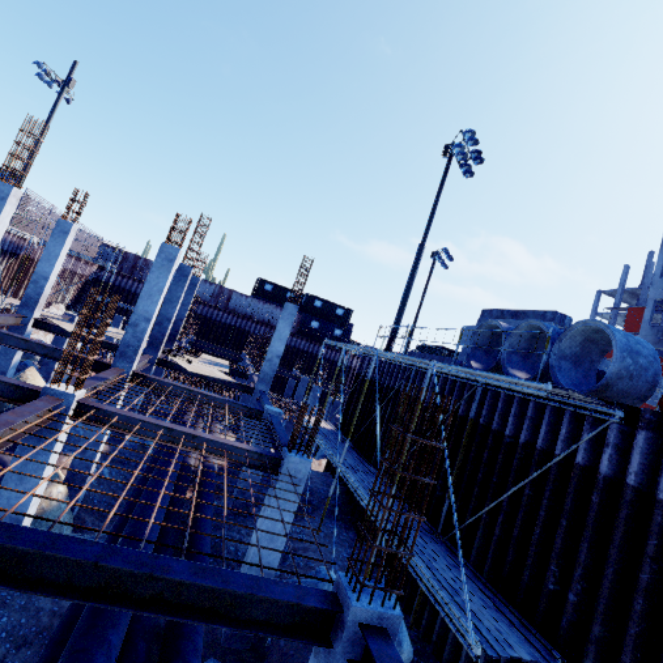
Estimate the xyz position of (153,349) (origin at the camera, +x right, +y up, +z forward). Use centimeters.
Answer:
(-757, -71, 1803)

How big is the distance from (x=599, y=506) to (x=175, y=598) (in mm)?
6556

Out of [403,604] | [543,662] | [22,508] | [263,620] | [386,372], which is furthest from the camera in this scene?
[386,372]

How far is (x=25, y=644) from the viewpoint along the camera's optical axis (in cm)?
788

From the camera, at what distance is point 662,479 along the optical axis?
6.29 meters

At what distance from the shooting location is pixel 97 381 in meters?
10.6

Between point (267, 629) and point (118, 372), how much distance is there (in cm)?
993

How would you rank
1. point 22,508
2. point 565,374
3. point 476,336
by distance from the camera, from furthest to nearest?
point 476,336 > point 565,374 > point 22,508

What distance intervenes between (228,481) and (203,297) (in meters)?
29.9

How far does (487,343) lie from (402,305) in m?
7.32

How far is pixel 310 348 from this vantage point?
44.8 meters

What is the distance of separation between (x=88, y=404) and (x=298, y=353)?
3594 cm

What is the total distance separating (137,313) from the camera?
13.2 meters

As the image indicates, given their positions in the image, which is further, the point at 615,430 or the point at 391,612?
the point at 615,430

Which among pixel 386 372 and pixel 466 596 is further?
pixel 386 372

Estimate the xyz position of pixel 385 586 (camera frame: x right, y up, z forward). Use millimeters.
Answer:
(617, -2896, 5048)

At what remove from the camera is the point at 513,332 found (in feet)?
37.2

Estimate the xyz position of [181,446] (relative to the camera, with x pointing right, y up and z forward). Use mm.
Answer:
(-2973, -2238, 8530)

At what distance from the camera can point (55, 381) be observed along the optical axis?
8.50 meters

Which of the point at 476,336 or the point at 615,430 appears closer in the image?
the point at 615,430

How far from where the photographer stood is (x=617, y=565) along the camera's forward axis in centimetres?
659

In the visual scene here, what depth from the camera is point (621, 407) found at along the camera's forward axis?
7212 millimetres

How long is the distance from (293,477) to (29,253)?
26.7 meters
